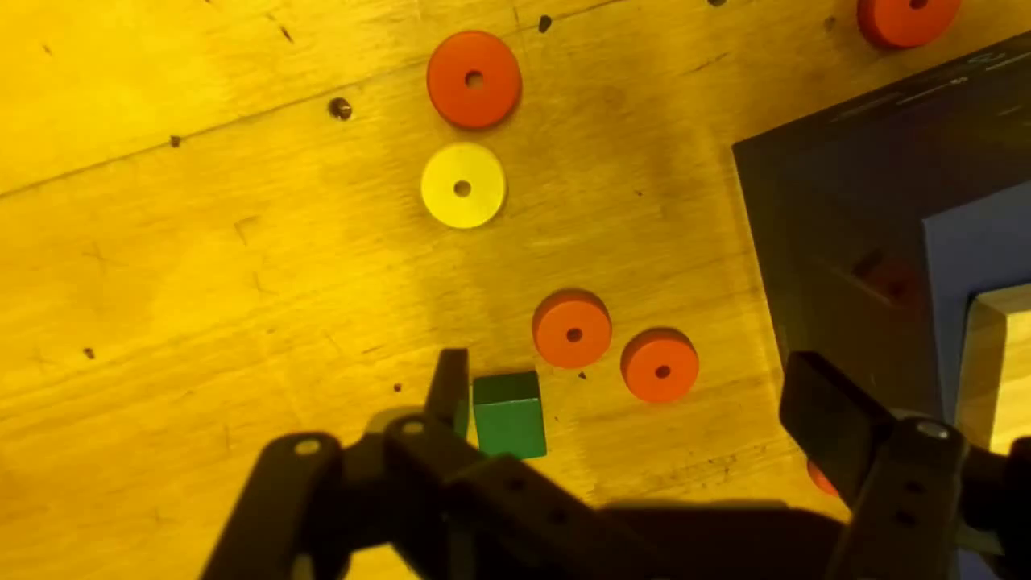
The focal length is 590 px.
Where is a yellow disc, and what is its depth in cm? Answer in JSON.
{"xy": [463, 174], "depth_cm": 24.5}
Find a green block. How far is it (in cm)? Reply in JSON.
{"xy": [506, 393], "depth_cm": 27.7}
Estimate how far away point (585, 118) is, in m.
0.249
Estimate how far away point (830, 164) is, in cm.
19.9
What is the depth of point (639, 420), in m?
0.308
